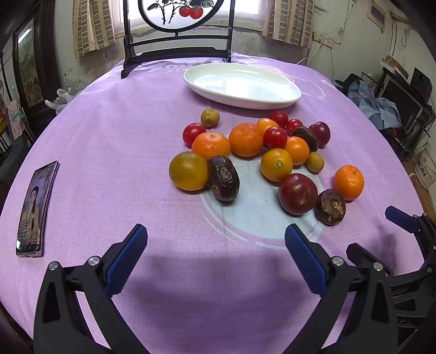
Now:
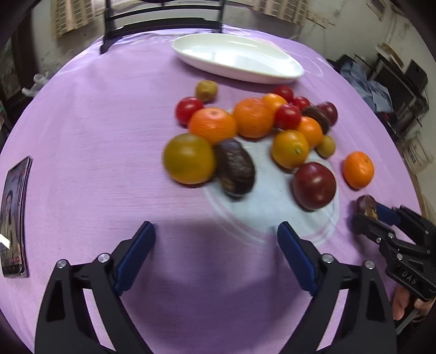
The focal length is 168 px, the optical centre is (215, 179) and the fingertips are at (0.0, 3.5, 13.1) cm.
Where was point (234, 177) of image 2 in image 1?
[220, 183]
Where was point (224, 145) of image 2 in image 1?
[214, 160]
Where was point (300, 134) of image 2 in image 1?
[284, 151]
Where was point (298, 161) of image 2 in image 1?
[283, 174]
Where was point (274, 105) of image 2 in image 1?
[265, 128]
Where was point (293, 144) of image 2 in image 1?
[276, 160]
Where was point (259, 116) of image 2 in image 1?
[249, 138]
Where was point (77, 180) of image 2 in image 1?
[100, 184]
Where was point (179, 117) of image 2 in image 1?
[185, 139]
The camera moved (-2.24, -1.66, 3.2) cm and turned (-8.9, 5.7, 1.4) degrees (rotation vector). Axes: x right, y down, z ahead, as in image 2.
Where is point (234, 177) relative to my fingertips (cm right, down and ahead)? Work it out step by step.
Same point in image 1: (220, 183)
Lens distortion: small
Without the rotation = (220, 183) rotated by (8.9, -5.7, -1.4) degrees = (203, 157)
Parallax in x = 203 - 234 = -31 px
Pixels from centre = 203 - 215 = -12 px
Depth = (focal length * move right - pixels from centre * move ahead) / parallax = (168 * (-2.24) - (-12) * 3.2) / (-31) = (-376.32 - (-38.4)) / (-31) = -337.92 / (-31) = 10.9 cm
Right of the camera = (x - centre x) * depth / focal length = (234 - 215) * 10.9 / 168 = 1.2 cm
Down from the camera = (y - centre y) * depth / focal length = (177 - 179) * 10.9 / 168 = -0.1 cm
Offset = (right, down, depth) - fingertips = (1.2, -0.1, 10.9) - (0.0, 3.5, 13.1) = (1.2, -3.6, -2.2) cm
Between the fingers? no
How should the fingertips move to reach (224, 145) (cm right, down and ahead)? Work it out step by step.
Same point in image 1: (214, 160)
Lens distortion: small
Without the rotation = (214, 160) rotated by (8.9, -5.7, -1.4) degrees = (196, 133)
Parallax in x = 196 - 224 = -28 px
Pixels from centre = 196 - 215 = -19 px
Depth = (focal length * move right - pixels from centre * move ahead) / parallax = (168 * (-2.24) - (-19) * 3.2) / (-28) = (-376.32 - (-60.8)) / (-28) = -315.52 / (-28) = 11.3 cm
Right of the camera = (x - centre x) * depth / focal length = (224 - 215) * 11.3 / 168 = 0.6 cm
Down from the camera = (y - centre y) * depth / focal length = (145 - 179) * 11.3 / 168 = -2.3 cm
Offset = (right, down, depth) - fingertips = (0.6, -2.3, 11.3) - (0.0, 3.5, 13.1) = (0.6, -5.8, -1.8) cm
Between the fingers? no
